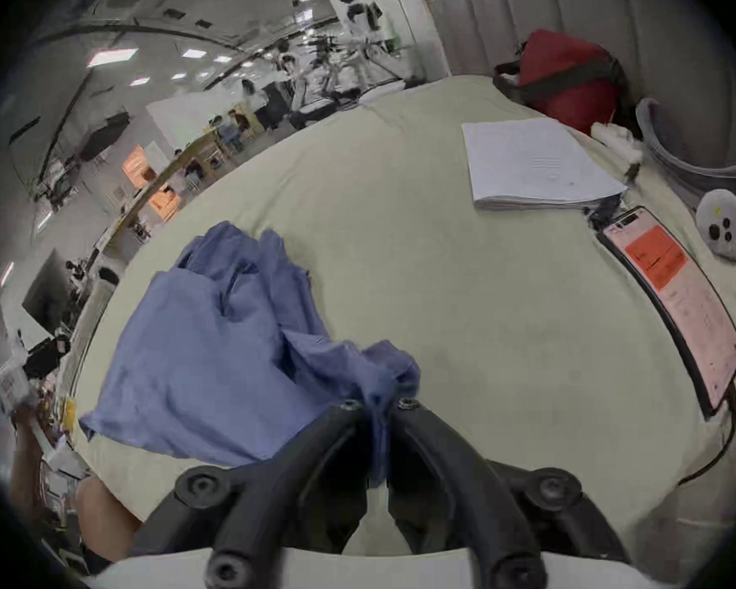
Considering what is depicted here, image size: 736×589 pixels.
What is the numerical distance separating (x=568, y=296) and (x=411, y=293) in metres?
0.107

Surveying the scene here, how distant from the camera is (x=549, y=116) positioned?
229 millimetres

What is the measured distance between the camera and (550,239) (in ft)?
0.465

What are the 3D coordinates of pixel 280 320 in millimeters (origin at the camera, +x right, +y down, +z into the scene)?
(-70, 21, 184)

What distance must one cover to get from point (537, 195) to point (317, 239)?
0.705 feet

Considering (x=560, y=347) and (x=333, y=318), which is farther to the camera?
(x=333, y=318)

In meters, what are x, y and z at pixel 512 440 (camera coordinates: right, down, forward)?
(0.071, 0.074, 0.092)

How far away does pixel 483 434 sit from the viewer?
100 mm

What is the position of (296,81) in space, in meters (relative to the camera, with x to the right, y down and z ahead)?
(-1.072, -3.036, 2.470)

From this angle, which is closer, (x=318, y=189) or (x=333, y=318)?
(x=333, y=318)

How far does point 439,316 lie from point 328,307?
8.4 centimetres

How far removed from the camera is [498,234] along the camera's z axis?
0.162 meters

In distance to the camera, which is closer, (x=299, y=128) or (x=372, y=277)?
(x=372, y=277)

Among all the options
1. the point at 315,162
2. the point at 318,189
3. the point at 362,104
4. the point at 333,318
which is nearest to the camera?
the point at 333,318

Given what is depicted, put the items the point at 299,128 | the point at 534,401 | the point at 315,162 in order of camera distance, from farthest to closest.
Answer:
the point at 299,128 → the point at 315,162 → the point at 534,401

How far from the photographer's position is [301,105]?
9.294 ft

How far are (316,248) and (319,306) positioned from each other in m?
0.073

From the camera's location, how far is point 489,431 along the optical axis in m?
0.100

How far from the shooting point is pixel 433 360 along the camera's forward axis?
0.437ft

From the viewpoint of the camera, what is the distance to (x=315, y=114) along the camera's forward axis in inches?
110.60

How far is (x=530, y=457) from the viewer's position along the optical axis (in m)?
0.083

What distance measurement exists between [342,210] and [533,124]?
301mm

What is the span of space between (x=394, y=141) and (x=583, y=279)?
33.6cm
